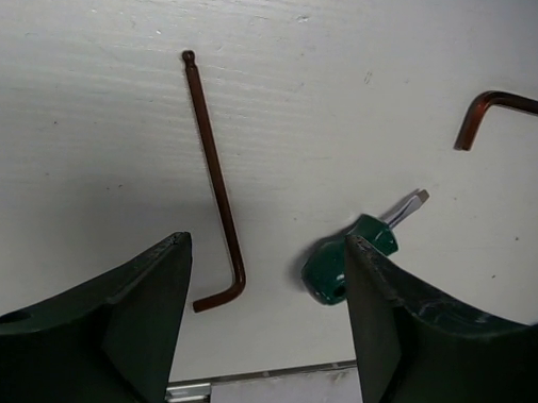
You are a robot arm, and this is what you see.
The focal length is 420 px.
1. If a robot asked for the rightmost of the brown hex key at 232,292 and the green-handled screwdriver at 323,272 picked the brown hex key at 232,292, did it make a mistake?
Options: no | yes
yes
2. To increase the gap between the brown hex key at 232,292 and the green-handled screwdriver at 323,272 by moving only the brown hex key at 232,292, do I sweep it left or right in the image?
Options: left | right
left
